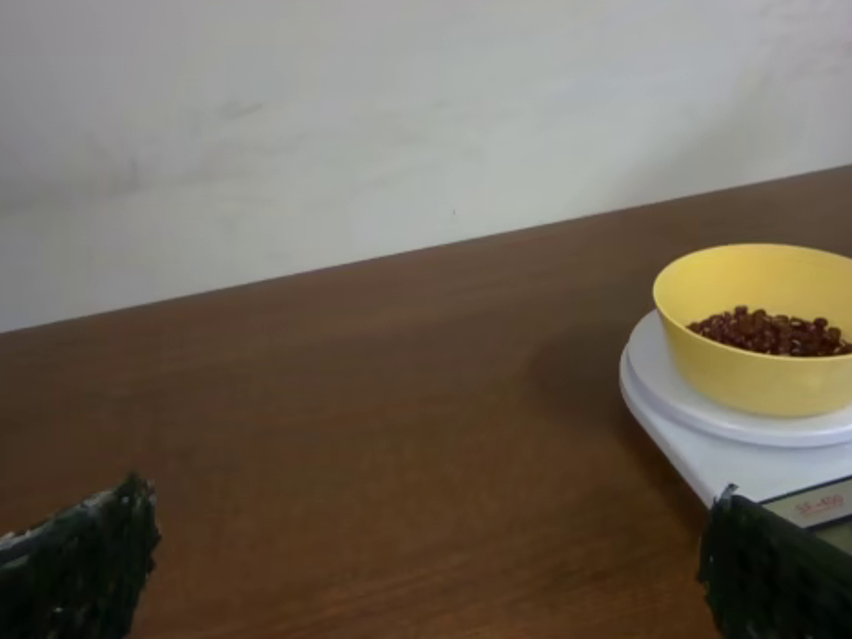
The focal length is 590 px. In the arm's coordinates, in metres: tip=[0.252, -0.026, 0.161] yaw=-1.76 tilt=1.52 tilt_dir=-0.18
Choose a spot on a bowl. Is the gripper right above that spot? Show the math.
Bowl: pixel (765, 375)
Where the gripper would land: below the picture
Error right in the picture: about 0.139 m
Error up in the picture: about 0.158 m
Picture right, in the arm's axes = (cos(yaw), sin(yaw)) = (cos(-1.76), sin(-1.76)) = (-0.188, -0.982)
Picture up, in the arm's axes = (-sin(yaw), cos(yaw)) = (0.982, -0.188)
Move = error right * picture right + error up * picture up = 0.139 * (-0.188, -0.982) + 0.158 * (0.982, -0.188) = (0.129, -0.166) m
Target = tip + move = (0.252, -0.026) + (0.129, -0.166) = (0.381, -0.192) m
Length of the move = sqrt(0.129^2 + (-0.166)^2) = 0.210 m
Lined up (within 0.02 m)? 0.210 >= 0.02, so no
